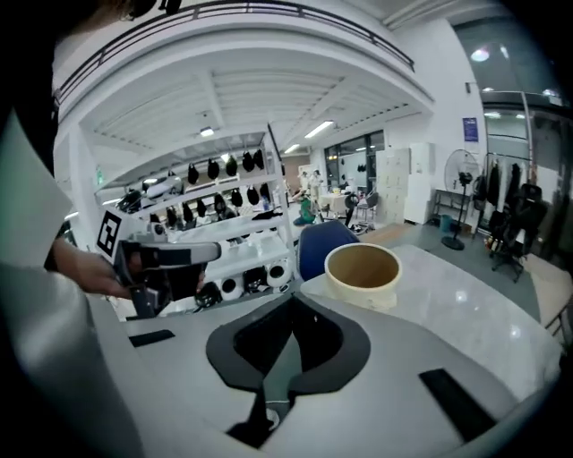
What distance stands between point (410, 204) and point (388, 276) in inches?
124.49

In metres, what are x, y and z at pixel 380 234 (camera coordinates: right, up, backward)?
(1.743, -0.126, -2.466)

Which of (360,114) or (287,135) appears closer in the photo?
(360,114)

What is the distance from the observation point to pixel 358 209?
4102 millimetres

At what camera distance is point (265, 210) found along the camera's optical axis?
1623 mm

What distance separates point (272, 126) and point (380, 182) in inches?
127.62

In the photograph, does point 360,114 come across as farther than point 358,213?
No

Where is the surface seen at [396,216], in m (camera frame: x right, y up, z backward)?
(2.516, 0.287, -2.859)

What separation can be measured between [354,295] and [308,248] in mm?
549

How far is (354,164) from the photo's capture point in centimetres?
449.8

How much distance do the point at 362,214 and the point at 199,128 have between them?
477.3cm

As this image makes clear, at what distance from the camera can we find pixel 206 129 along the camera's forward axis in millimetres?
1829

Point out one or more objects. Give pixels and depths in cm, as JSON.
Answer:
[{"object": "container", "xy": [361, 269], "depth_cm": 38.6}]

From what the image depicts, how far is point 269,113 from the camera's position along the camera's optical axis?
240.5 cm

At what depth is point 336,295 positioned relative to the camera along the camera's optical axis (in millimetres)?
273

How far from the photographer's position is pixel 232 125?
2533mm

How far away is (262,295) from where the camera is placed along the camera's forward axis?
1.39 metres

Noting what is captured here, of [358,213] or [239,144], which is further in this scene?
[358,213]
